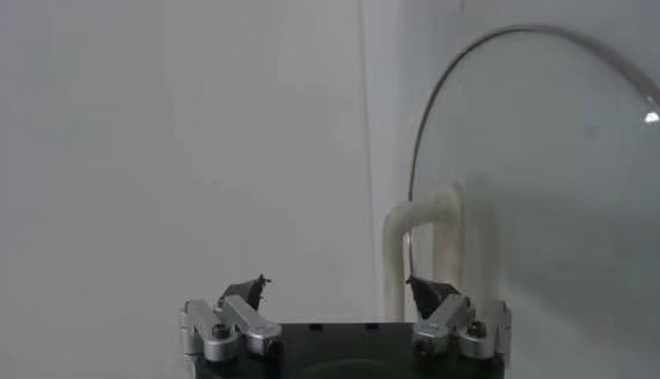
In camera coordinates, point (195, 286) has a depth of 20 inches.
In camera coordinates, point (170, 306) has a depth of 20 inches.
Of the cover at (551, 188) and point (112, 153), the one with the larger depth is point (112, 153).
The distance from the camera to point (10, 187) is 18 inches.
